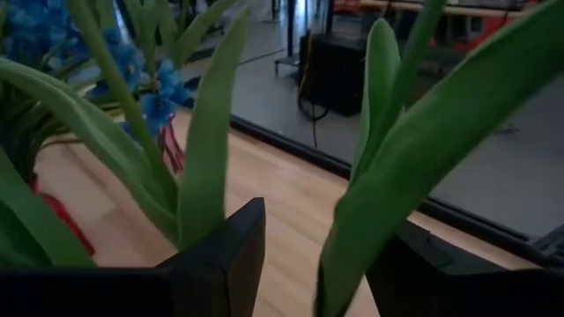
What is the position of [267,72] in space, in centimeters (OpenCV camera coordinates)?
(-19.5, -99.0, 325.6)

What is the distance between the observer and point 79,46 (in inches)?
8.66

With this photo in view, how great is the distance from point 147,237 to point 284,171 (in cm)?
21.6

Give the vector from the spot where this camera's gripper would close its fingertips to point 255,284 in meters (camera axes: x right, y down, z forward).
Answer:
(-0.019, 0.019, -0.023)

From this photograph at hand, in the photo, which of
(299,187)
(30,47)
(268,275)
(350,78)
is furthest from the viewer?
(350,78)

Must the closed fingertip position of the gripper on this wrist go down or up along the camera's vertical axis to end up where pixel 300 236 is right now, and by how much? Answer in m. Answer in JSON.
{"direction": "down", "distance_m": 0.077}

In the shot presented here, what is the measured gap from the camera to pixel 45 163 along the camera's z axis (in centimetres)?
47.2

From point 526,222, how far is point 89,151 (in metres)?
1.899

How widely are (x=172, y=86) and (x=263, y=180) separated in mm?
222

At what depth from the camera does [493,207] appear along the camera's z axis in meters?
1.559

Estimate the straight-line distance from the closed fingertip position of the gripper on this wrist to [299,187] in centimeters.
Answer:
32.5

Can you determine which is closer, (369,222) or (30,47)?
(369,222)

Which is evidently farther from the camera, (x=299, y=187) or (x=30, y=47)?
(x=299, y=187)

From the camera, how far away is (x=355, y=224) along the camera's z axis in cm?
7.2

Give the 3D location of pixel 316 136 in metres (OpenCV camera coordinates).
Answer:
(0.238, -0.169, 2.126)

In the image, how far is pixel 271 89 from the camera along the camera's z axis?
2.854m

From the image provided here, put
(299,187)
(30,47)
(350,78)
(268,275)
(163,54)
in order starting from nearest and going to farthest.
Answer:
(30,47)
(163,54)
(268,275)
(299,187)
(350,78)

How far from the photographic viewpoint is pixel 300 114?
2.426m

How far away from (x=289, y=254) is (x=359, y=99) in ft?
6.854

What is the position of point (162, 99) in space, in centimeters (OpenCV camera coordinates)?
(-9.8, -4.8, 22.8)

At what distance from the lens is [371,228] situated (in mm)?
70

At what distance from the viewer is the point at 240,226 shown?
78mm

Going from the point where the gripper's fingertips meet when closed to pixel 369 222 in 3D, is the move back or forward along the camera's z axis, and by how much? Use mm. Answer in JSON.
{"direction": "back", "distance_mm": 39}

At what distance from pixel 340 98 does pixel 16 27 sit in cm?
225.1

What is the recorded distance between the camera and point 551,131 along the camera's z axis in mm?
2234

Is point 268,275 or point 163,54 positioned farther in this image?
point 268,275

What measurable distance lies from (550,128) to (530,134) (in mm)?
246
